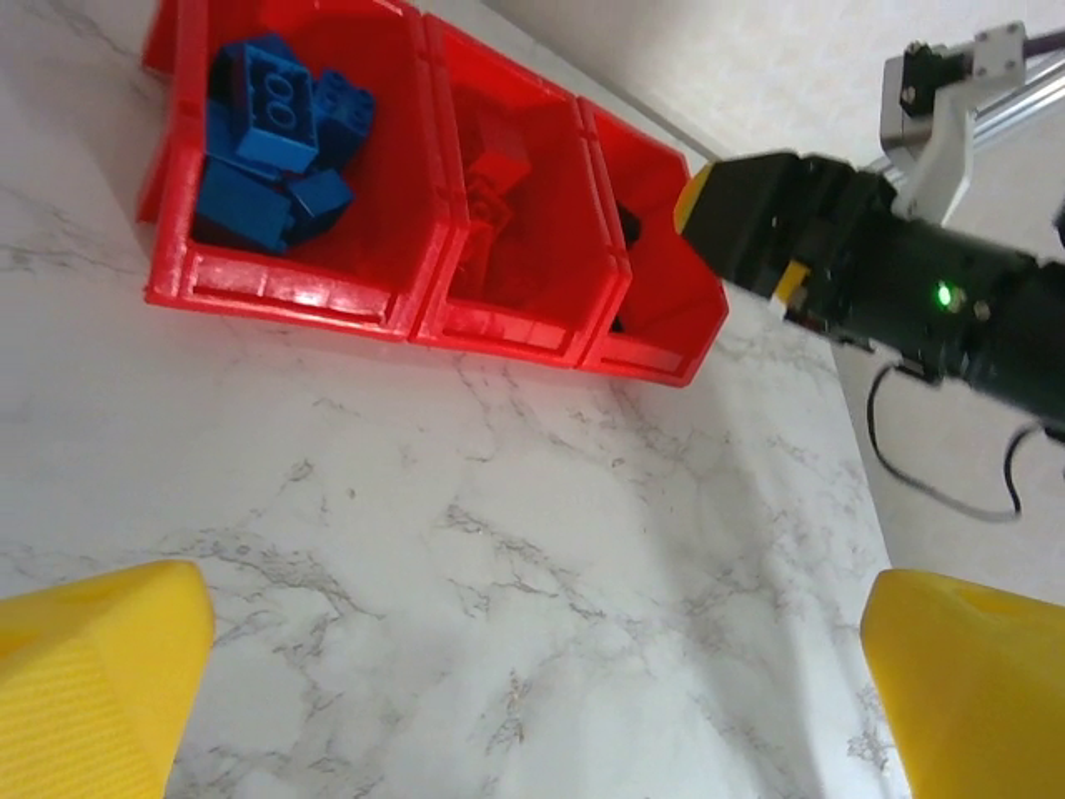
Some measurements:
* **the blue brick near (275, 133) est. width:** 4 cm
* **depth order the blue brick near (275, 133) vs the blue lego near (345, 107) - farther:** the blue lego
